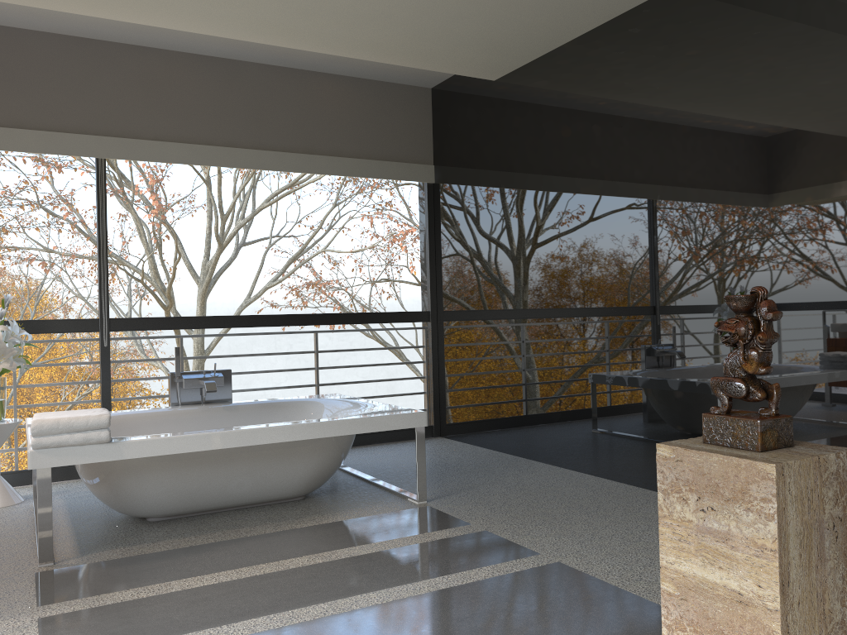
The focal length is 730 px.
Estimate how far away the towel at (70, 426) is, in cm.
332.7
